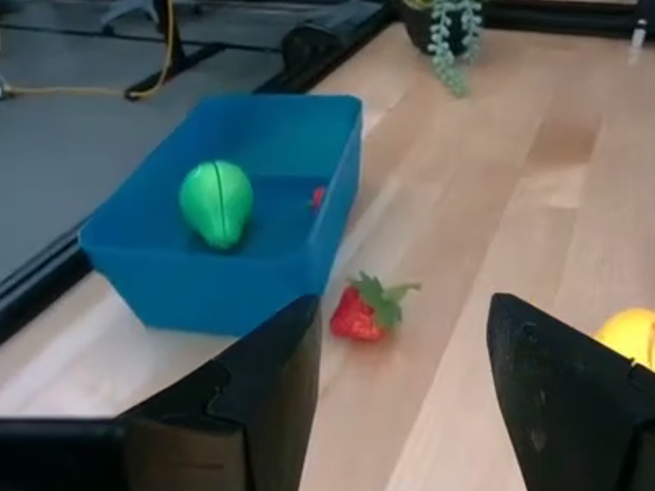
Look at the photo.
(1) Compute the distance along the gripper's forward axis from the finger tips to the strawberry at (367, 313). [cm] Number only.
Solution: 14.7
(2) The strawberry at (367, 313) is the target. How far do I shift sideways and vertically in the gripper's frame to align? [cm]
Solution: left: 0.7, down: 7.9
